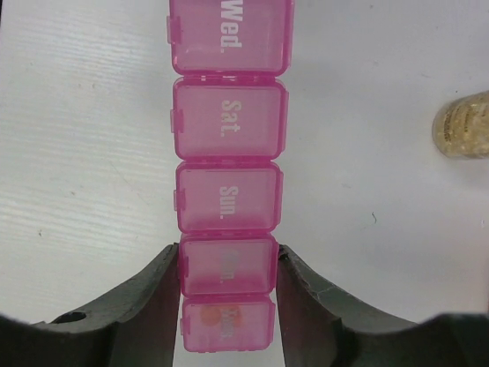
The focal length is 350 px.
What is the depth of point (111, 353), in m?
0.06
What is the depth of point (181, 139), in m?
0.12
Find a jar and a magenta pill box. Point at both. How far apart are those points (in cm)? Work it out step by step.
Jar: pixel (473, 127), depth ≈ 24.3 cm
Magenta pill box: pixel (230, 37), depth ≈ 10.8 cm
Offset in the image plane ≈ 17.2 cm
Depth offset = 24.3 - 10.8 = 13.5 cm
Straight-line distance = √(offset in the image plane² + depth offset²) = √(17.2² + 13.5²) = 21.9 cm
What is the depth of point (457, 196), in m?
0.29
